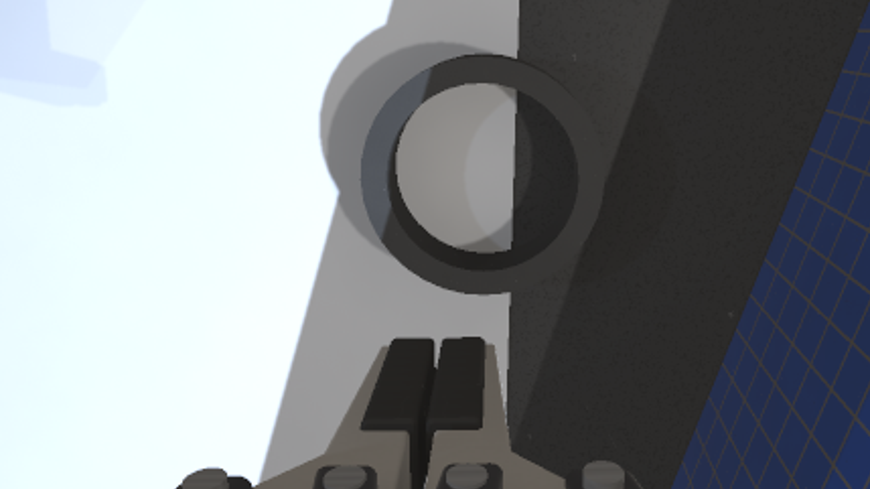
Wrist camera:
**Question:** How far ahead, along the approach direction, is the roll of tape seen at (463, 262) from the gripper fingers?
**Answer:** 17.5 cm forward.

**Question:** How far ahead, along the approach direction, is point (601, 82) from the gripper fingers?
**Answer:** 18.7 cm forward.

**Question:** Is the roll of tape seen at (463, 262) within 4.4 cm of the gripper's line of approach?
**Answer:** Yes

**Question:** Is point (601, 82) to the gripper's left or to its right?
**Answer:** Point (601, 82)? right.

